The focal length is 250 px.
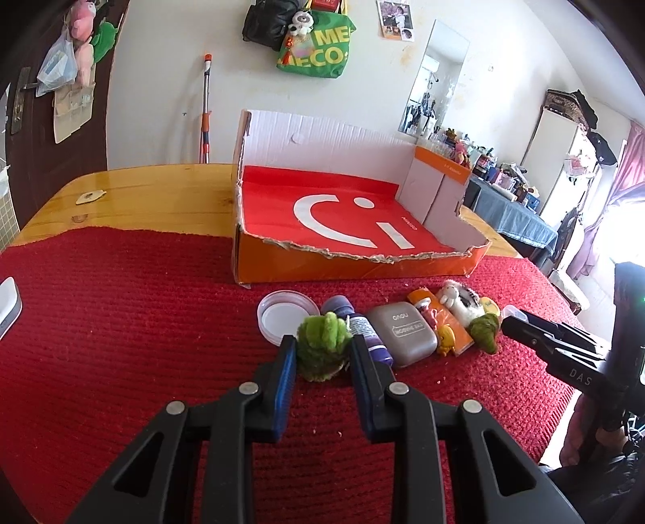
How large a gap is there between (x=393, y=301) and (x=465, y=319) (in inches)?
2.81

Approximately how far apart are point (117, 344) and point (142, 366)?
2.6cm

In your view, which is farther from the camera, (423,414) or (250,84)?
(250,84)

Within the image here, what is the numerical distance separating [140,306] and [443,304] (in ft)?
0.80

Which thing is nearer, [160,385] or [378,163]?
[160,385]

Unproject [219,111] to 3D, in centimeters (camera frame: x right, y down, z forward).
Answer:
(-51.8, -84.8, 95.3)

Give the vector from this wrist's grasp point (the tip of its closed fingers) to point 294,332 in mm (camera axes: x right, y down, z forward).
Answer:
(-18, -1, 24)

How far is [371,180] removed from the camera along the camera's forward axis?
1.199 feet

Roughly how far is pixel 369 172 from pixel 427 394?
325 millimetres

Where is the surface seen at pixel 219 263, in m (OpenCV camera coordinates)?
(-0.084, -0.013, 0.188)

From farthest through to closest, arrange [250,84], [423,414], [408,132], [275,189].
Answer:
1. [408,132]
2. [250,84]
3. [275,189]
4. [423,414]

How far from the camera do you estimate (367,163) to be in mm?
346

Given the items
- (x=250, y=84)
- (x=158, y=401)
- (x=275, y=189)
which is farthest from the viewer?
(x=250, y=84)

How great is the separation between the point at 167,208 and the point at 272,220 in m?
0.13

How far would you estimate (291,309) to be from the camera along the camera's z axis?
168mm

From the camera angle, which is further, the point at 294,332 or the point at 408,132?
the point at 408,132

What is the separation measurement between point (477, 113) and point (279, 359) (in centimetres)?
191.4

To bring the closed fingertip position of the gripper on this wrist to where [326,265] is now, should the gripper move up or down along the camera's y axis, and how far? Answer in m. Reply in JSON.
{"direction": "up", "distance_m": 0.045}

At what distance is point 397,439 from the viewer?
0.06 meters

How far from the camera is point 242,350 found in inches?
5.45

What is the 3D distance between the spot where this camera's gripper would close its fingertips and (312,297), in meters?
0.06

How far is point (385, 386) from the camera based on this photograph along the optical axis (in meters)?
0.08

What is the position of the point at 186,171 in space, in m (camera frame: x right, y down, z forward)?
(-0.222, -0.175, 0.330)

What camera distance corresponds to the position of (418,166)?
0.34m

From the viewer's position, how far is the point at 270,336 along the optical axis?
0.15 meters

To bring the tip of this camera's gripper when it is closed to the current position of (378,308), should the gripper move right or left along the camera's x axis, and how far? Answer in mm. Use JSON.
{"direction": "right", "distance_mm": 39}

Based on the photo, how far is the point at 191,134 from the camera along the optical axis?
3.267 feet
